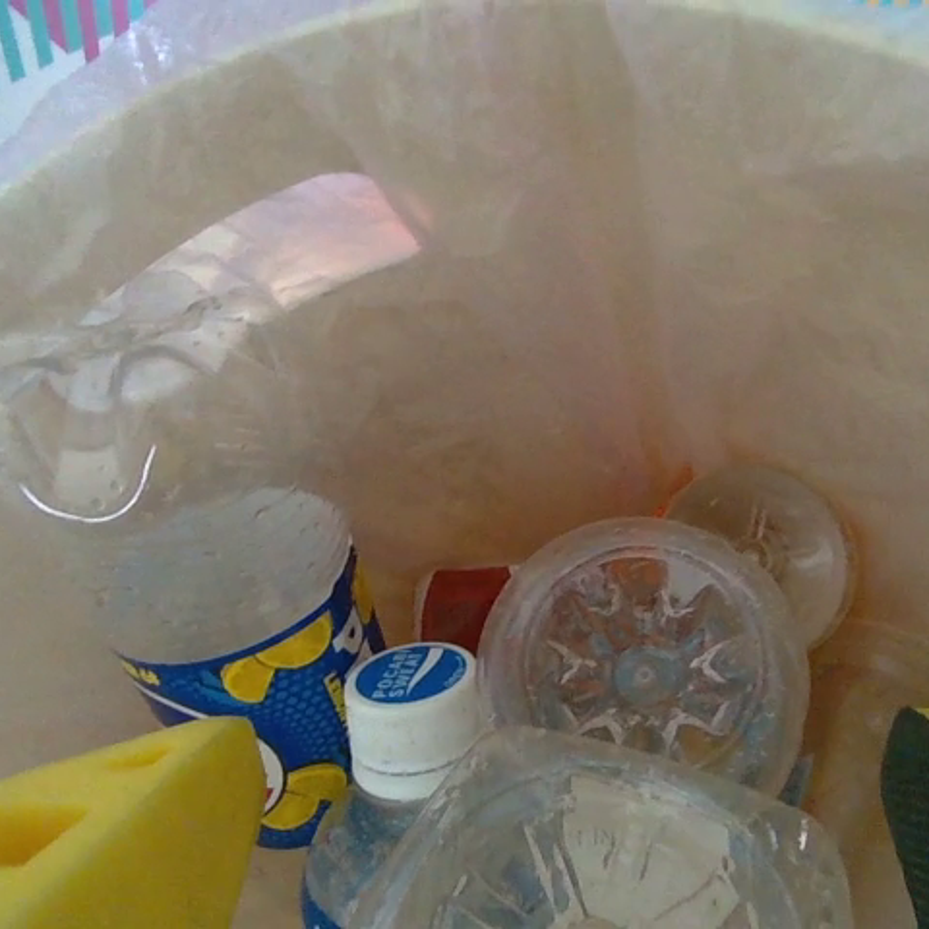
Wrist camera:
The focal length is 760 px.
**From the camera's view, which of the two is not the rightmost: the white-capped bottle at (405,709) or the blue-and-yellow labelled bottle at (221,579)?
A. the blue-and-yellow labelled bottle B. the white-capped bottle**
A. the blue-and-yellow labelled bottle

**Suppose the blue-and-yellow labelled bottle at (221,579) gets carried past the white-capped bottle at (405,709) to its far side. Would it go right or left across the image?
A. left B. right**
B. right

